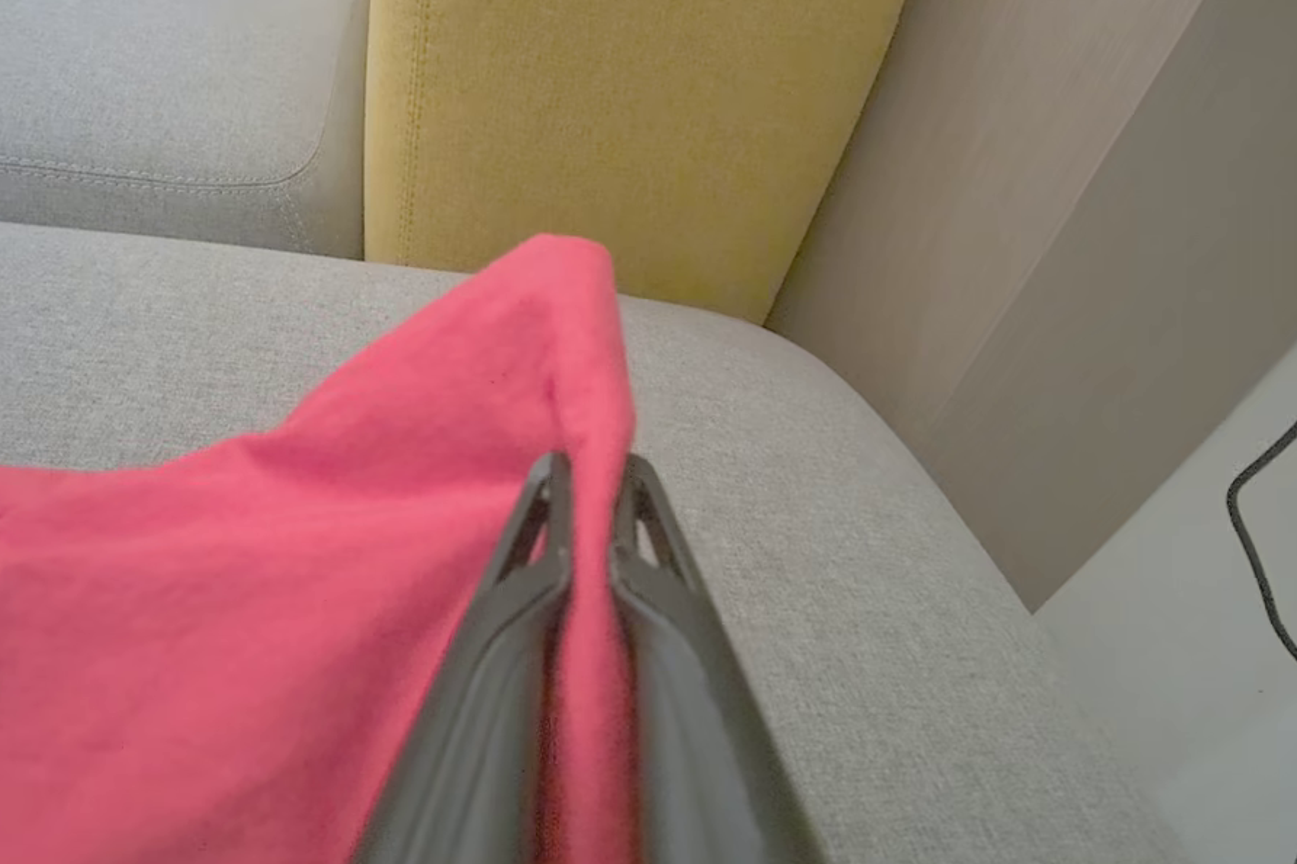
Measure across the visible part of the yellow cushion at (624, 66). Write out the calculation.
True size ≈ 30.6 cm
Opposite edges: (371, 54), (871, 79)
Apparent size = √((871 - 371)² + (79 - 54)²) = 501 px
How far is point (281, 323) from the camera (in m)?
0.295
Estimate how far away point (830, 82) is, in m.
0.438
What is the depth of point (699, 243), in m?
0.494
